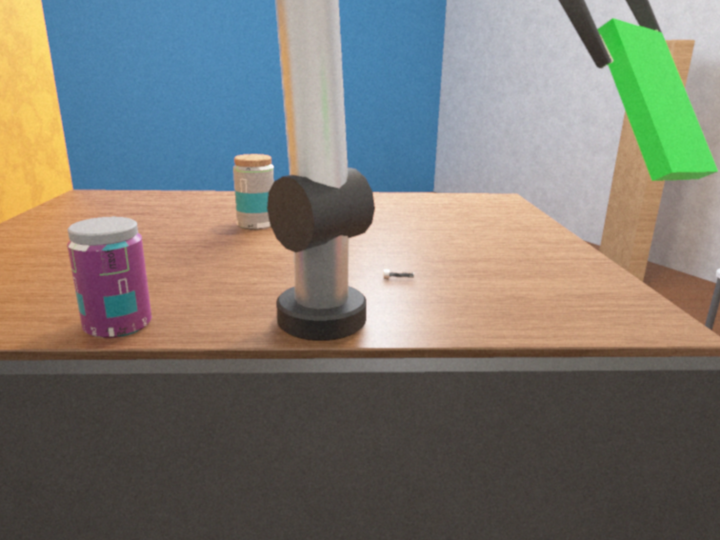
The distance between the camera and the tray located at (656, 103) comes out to 37 centimeters.
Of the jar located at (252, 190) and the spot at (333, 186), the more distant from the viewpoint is the jar located at (252, 190).
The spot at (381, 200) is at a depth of 141 centimeters.
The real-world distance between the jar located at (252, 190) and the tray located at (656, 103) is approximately 85 centimeters.
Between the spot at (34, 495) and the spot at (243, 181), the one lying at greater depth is the spot at (243, 181).
